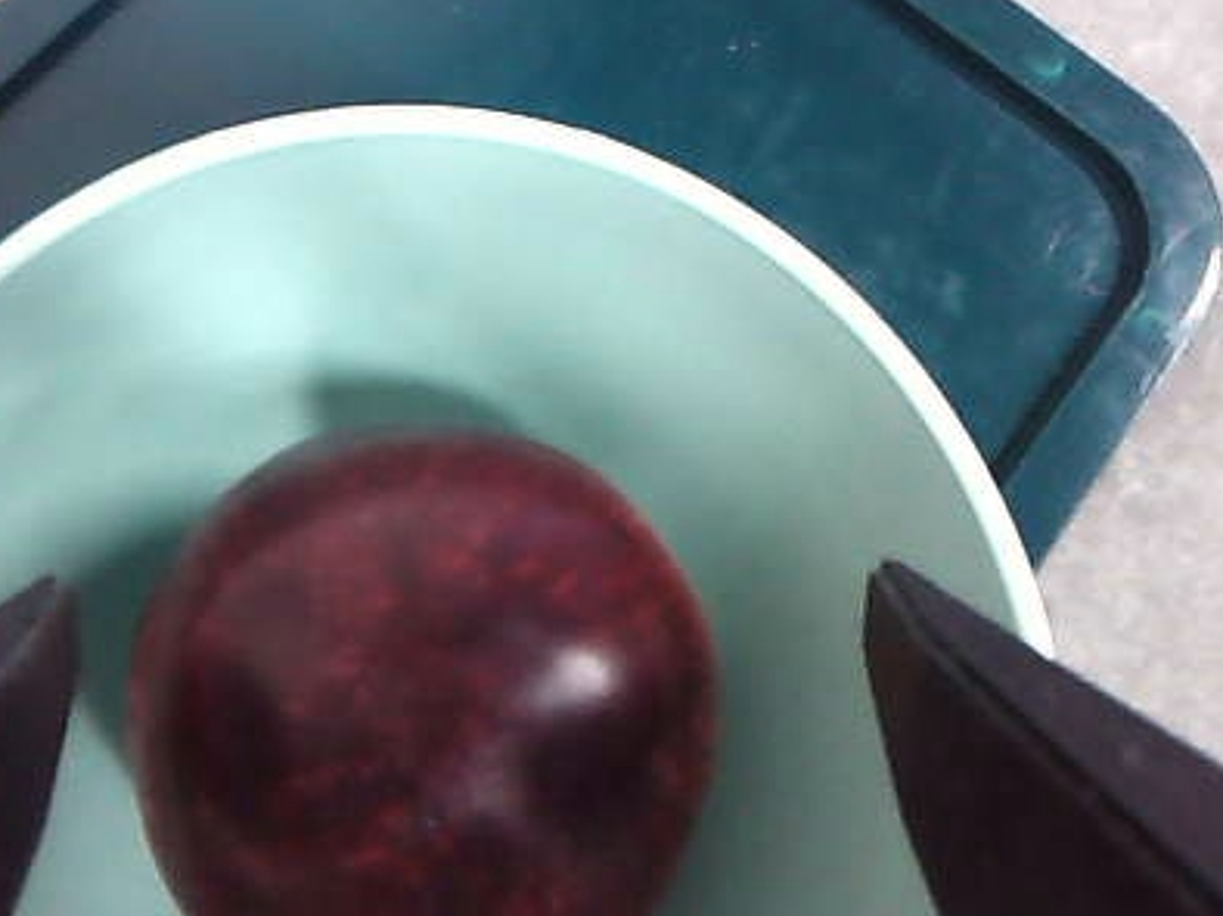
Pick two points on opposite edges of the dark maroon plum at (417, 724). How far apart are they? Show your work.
Real size ~ 5.9 cm
Endpoints: (137, 763), (715, 684)
Size in the image = sqrt((715 - 137)**2 + (763 - 684)**2) = 583 px
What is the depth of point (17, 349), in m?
0.149
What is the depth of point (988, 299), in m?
0.210
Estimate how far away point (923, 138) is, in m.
0.219
